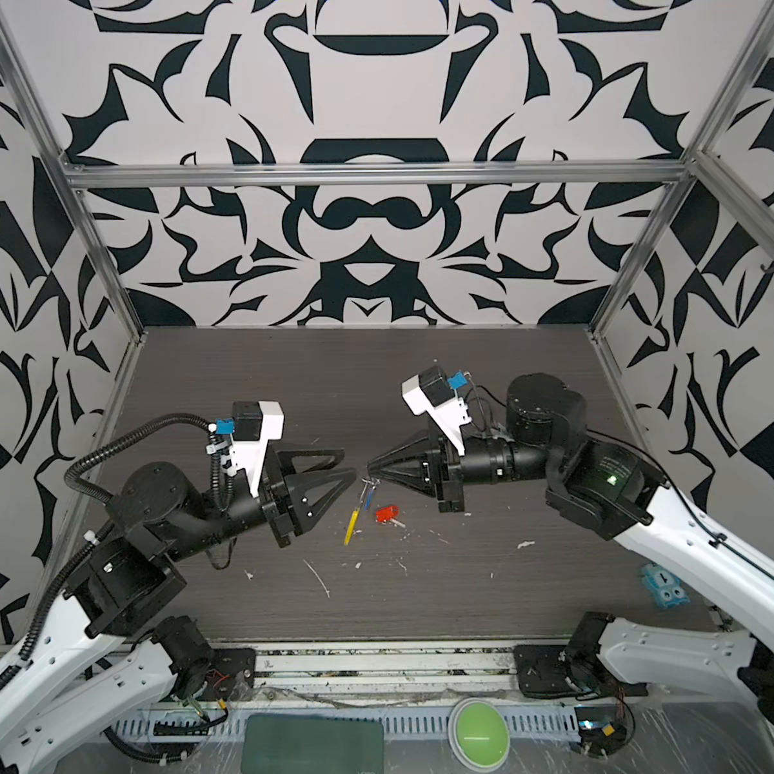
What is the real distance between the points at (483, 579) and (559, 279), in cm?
72.5
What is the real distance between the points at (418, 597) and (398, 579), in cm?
4.4
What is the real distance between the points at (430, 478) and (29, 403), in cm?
74.5
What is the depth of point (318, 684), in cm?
74.8
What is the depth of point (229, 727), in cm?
71.3
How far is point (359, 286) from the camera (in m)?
1.18
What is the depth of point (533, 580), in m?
0.85
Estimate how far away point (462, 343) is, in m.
1.25
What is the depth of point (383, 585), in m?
0.85
